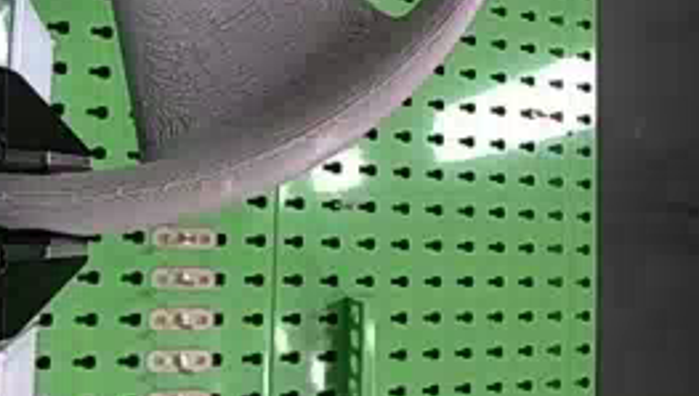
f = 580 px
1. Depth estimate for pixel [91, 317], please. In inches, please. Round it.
26
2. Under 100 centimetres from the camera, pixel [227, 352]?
yes
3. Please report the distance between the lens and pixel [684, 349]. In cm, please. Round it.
97
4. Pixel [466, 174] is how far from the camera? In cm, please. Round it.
80
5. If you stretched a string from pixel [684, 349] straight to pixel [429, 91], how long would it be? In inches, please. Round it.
25
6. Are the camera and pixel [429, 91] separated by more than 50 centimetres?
yes
